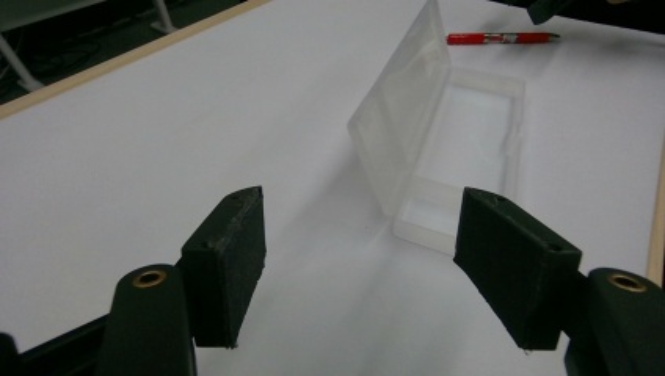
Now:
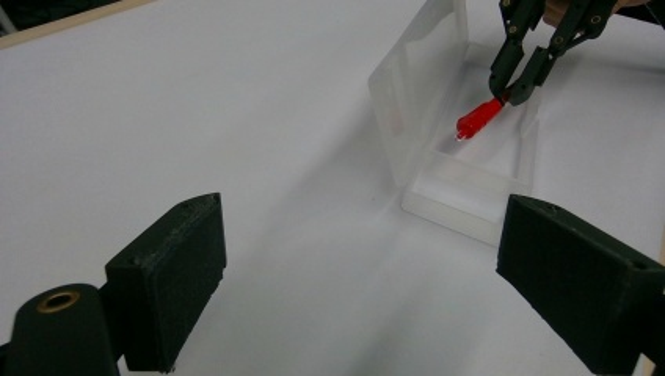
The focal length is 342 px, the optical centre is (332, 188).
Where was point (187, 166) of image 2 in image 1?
[193, 209]
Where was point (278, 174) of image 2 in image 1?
[277, 210]
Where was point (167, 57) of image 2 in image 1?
[170, 104]
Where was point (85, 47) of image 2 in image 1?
[96, 102]
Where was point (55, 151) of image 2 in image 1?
[74, 203]
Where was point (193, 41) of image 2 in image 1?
[194, 87]
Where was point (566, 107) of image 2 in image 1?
[549, 122]
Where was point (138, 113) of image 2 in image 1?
[147, 161]
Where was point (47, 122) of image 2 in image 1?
[66, 177]
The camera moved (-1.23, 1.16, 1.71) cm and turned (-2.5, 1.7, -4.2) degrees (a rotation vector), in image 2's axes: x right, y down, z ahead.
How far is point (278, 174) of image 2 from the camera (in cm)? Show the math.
In image 1: (277, 210)
Lens distortion: small
Corrected for the turn = (277, 210) rotated by (2.5, -1.7, 4.2) degrees = (266, 191)
Parallax in y = 191 - 174 = 17 px
Pixels from centre = 191 - 188 = 3 px
Depth = (focal length * move down - pixels from centre * move ahead) / parallax = (342 * 1.16 - 3 * 1.71) / 17 = (396.72 - 5.13) / 17 = 391.59 / 17 = 23.0 cm
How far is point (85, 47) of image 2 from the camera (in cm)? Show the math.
In image 1: (96, 102)
Lens distortion: small
Corrected for the turn = (96, 102) rotated by (2.5, -1.7, 4.2) degrees = (85, 66)
Parallax in y = 66 - 47 = 19 px
Pixels from centre = 66 - 188 = -122 px
Depth = (focal length * move down - pixels from centre * move ahead) / parallax = (342 * 1.16 - (-122) * 1.71) / 19 = (396.72 - (-208.62)) / 19 = 605.34 / 19 = 31.9 cm
